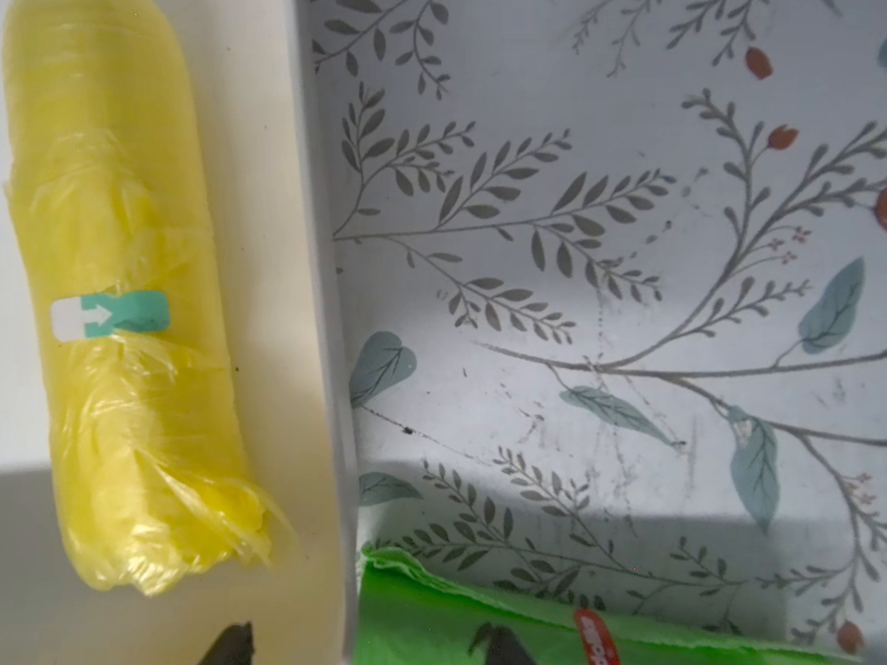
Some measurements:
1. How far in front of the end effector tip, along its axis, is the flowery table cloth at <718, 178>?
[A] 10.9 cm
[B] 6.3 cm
A
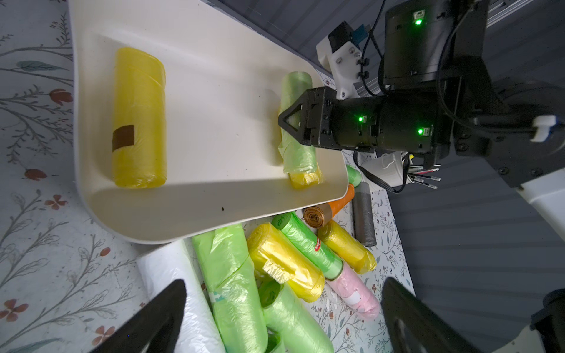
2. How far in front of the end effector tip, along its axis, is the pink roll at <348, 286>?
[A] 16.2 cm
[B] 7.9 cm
A
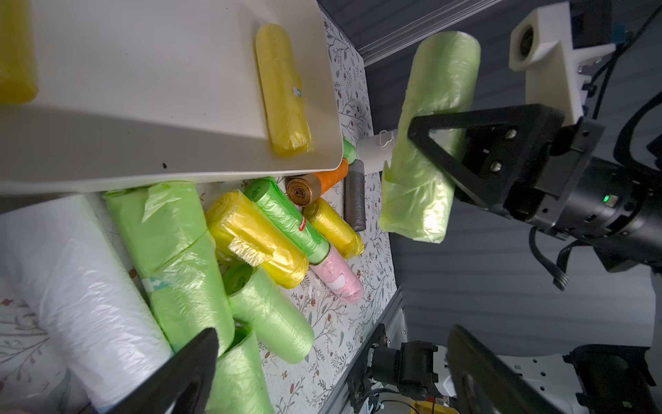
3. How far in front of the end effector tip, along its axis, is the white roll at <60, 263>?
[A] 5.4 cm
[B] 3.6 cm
B
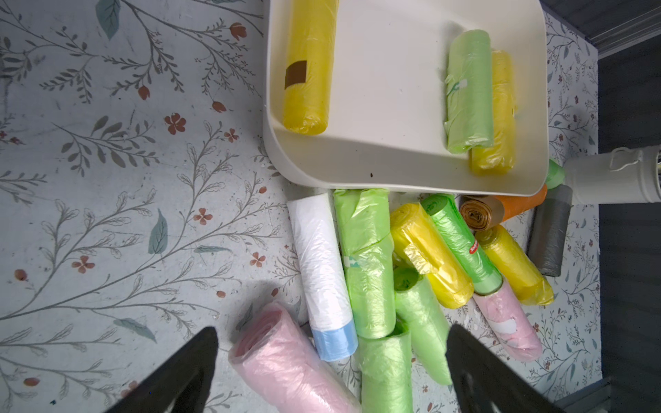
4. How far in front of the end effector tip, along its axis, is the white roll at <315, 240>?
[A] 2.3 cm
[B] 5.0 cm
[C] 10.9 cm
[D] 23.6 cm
C
